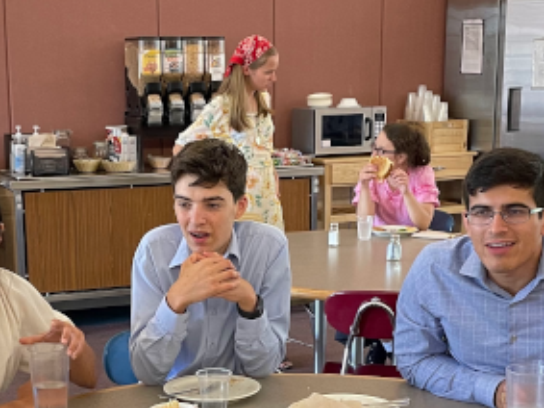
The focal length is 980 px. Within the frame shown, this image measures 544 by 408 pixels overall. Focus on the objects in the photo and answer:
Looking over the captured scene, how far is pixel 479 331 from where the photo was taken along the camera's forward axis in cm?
254

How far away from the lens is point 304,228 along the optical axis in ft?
21.9

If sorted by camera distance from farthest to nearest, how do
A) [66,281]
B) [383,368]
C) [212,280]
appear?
1. [66,281]
2. [383,368]
3. [212,280]

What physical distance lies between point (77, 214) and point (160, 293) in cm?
338

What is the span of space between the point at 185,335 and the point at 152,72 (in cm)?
401

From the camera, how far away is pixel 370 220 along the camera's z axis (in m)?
4.62

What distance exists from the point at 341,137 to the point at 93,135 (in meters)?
1.74

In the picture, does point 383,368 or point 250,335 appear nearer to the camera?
point 250,335

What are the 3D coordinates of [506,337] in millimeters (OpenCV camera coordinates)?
(601, 344, 2528)

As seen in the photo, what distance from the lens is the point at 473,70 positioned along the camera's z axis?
7442mm

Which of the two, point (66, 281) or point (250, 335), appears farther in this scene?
point (66, 281)

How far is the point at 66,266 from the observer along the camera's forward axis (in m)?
6.12

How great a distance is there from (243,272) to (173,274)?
0.73 ft

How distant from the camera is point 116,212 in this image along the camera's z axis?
621cm

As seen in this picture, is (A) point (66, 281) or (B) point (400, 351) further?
(A) point (66, 281)

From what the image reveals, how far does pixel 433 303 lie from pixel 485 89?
500cm

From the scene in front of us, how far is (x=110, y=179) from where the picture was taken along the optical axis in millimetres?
6127

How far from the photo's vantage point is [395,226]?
4885mm

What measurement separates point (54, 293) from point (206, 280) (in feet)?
12.6

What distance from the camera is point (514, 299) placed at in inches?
99.3

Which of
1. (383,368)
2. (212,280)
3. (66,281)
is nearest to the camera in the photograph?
(212,280)

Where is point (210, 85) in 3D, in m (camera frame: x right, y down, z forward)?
(-0.41, -0.78, 6.55)

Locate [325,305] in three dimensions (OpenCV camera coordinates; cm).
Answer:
(19, 36, 353)
